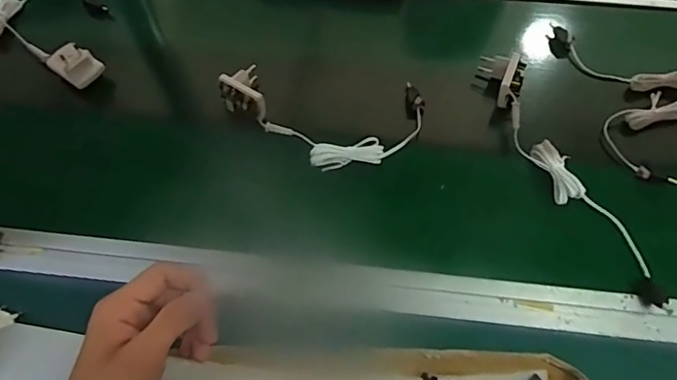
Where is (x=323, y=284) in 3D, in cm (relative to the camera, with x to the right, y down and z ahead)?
(-1.2, 8.9, 50.7)

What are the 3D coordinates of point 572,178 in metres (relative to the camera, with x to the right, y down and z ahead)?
(0.239, -0.013, 0.508)

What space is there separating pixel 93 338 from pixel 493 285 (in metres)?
0.332

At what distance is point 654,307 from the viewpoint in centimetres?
46.2

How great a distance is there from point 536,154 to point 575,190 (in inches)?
2.33

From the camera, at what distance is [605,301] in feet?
1.535

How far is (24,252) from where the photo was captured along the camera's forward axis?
531 mm

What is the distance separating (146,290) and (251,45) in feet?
2.043

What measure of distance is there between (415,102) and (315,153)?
0.135 meters

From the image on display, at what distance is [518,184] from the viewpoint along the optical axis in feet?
2.525

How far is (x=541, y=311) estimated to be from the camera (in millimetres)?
471

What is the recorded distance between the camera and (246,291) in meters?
0.493

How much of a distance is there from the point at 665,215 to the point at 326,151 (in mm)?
451

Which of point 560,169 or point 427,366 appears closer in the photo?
point 427,366

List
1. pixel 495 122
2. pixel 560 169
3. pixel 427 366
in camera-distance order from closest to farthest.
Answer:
pixel 427 366 < pixel 560 169 < pixel 495 122

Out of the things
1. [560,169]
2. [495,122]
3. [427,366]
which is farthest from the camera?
[495,122]

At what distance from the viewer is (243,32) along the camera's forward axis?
89.6 centimetres

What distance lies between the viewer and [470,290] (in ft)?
1.590

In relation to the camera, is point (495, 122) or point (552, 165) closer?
point (552, 165)

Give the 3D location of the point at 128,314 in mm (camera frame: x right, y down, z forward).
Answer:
(-144, 84, 377)

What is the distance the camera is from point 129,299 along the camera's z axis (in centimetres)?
38.0

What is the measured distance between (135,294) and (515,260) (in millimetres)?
565
